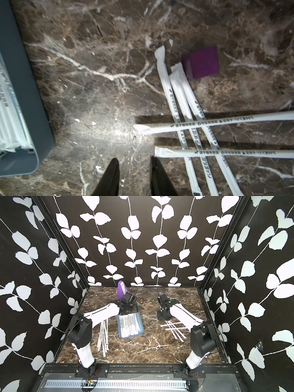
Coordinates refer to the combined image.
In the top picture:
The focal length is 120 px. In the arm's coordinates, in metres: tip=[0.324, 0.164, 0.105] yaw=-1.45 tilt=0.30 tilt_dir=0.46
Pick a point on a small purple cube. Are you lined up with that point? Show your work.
Small purple cube: at (202, 62)
Where the gripper would land: (140, 117)
Offset right in the image ≈ 0.071 m
Offset up in the image ≈ 0.076 m
Image right, in the arm's axes = (cos(yaw), sin(yaw)) = (cos(-1.45), sin(-1.45)) = (0.121, -0.993)
Image up, in the arm's axes = (-sin(yaw), cos(yaw)) = (0.993, 0.121)
Move = offset right × image right + offset up × image up = 0.071 × (0.121, -0.993) + 0.076 × (0.993, 0.121) = (0.084, -0.061) m
Goal = tip + move = (0.324, 0.164) + (0.084, -0.061) = (0.408, 0.103) m
Length of the move = √(0.084² + (-0.061)²) = 0.104 m
Lined up (within 0.02 m)? 0.104 ≥ 0.02, so no
